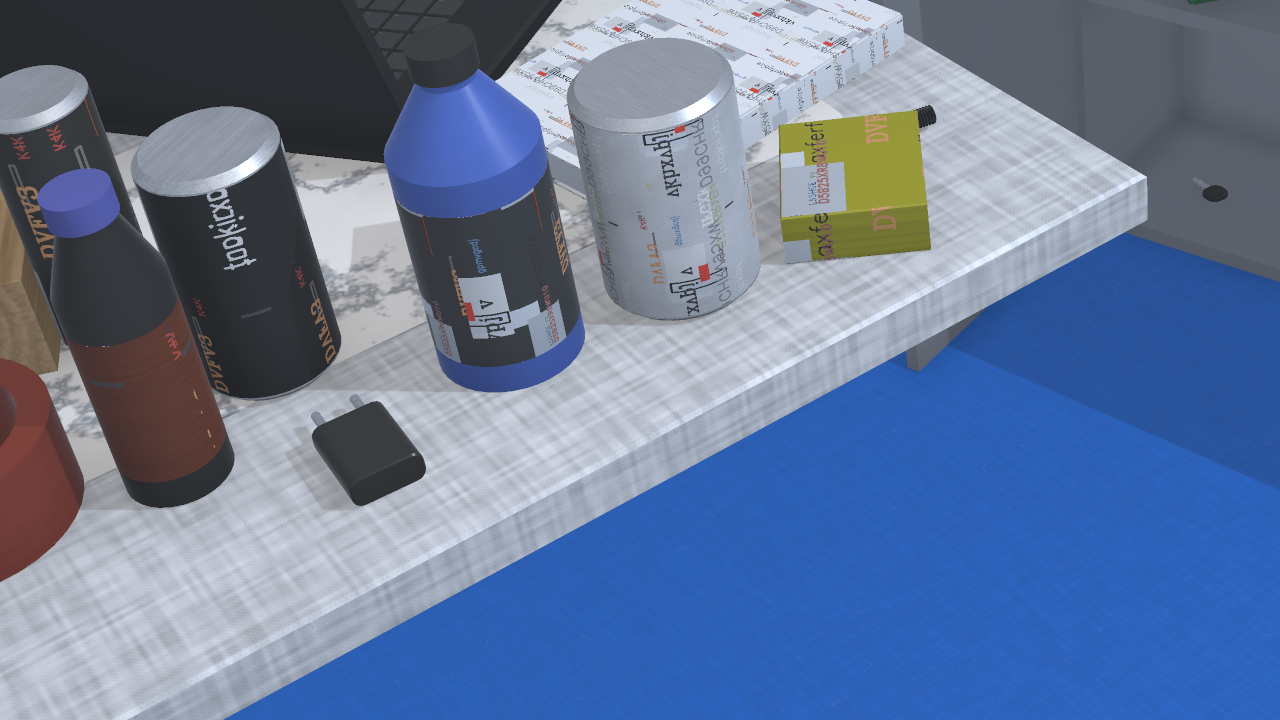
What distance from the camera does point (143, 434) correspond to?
939 mm

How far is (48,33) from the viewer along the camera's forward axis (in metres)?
1.155

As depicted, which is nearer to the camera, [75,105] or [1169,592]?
[75,105]

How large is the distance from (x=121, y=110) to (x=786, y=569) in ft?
3.384

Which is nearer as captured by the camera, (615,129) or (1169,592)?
(615,129)

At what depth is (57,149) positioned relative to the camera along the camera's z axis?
3.239 feet

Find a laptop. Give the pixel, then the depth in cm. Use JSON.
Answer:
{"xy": [257, 59], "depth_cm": 111.0}

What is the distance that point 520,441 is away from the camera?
0.965m

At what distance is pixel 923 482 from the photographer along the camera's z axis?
2144 mm

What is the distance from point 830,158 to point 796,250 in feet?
0.171

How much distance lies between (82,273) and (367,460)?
0.470 ft

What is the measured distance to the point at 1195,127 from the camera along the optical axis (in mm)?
2505

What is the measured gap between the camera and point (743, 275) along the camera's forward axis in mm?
1011

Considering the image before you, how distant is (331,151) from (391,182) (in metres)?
0.224

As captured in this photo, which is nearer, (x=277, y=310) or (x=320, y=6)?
(x=277, y=310)

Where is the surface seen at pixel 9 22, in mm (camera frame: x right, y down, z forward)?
(-329, -176, 1158)

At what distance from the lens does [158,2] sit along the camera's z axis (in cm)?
109.5

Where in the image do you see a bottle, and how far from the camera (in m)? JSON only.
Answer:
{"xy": [132, 346], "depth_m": 0.911}

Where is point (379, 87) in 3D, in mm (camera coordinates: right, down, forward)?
(-129, -134, 1095)
